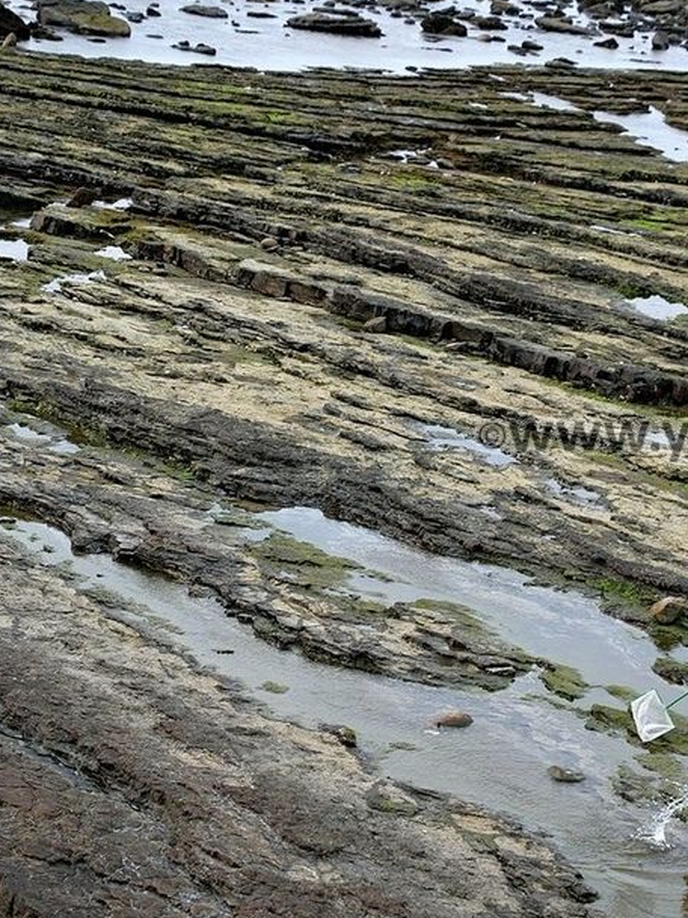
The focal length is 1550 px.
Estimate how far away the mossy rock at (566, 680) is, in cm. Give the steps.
Edge pixels: (540, 671), (585, 693)
Real size ≈ 39.8 cm
Size in the image = √((585 − 540)² + (693 − 671)²) = 50 px
Depth = focal length × real size / size in the image = 1550 × 39.8 / 50 = 1233.8 cm
